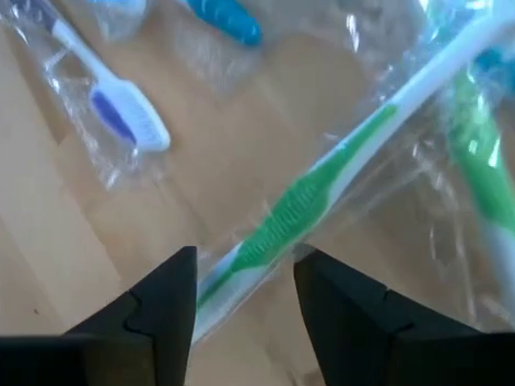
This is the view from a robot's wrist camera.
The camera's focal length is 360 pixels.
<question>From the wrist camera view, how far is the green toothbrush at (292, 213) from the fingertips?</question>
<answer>0.018 metres</answer>
